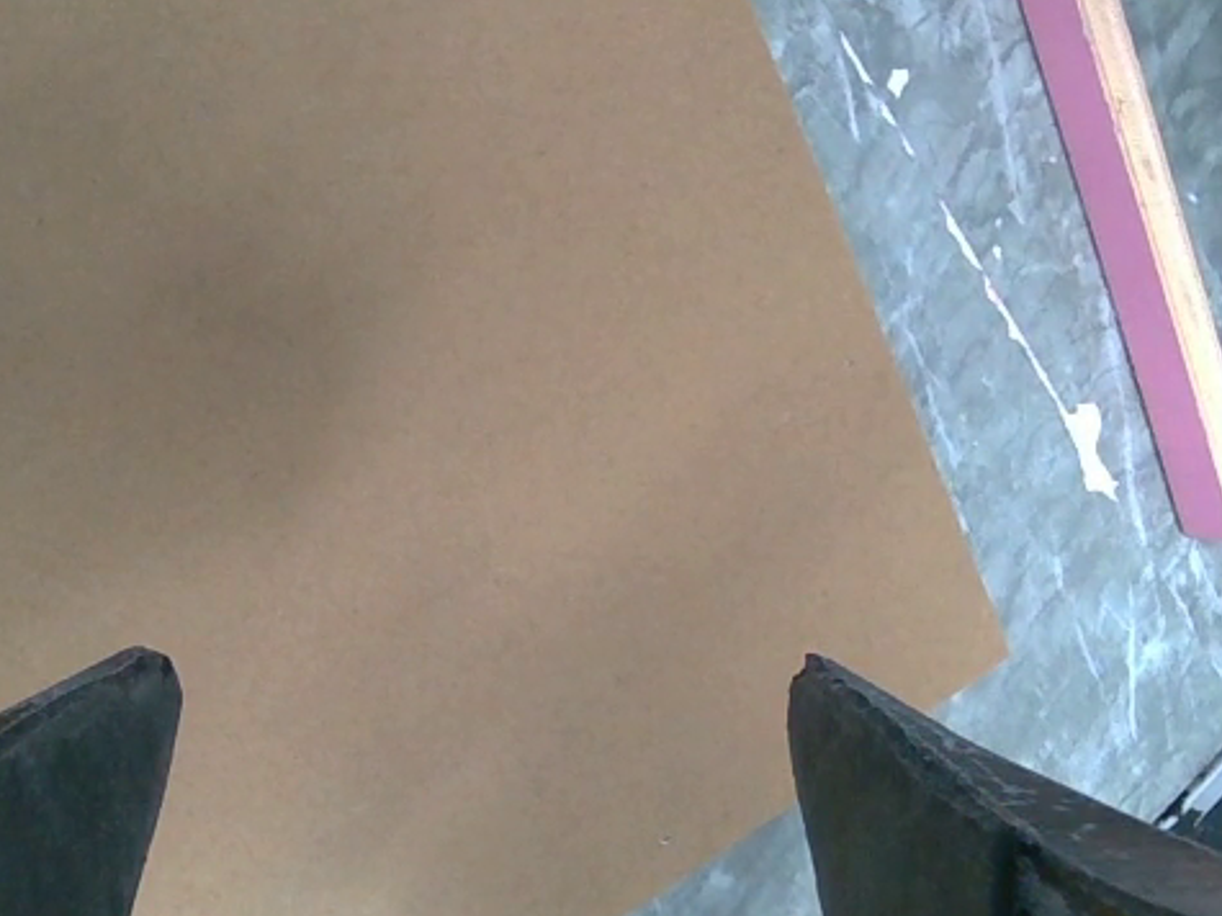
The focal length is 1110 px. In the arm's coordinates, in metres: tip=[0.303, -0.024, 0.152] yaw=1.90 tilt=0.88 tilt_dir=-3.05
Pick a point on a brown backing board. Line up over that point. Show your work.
Brown backing board: at (209, 289)
Where the gripper would land: (342, 585)
Offset right in the image ~ -0.033 m
Offset up in the image ~ 0.073 m
Image right, in the arm's axes = (cos(yaw), sin(yaw)) = (cos(1.90), sin(1.90)) = (-0.323, 0.946)
Image up, in the arm's axes = (-sin(yaw), cos(yaw)) = (-0.946, -0.323)
Move = offset right * image right + offset up * image up = -0.033 * (-0.323, 0.946) + 0.073 * (-0.946, -0.323) = (-0.058, -0.055) m
Target = tip + move = (0.303, -0.024) + (-0.058, -0.055) = (0.245, -0.079) m
Length of the move = sqrt((-0.058)**2 + (-0.055)**2) = 0.080 m
Lined up already (within 0.02 m)? 0.080 >= 0.02, so no
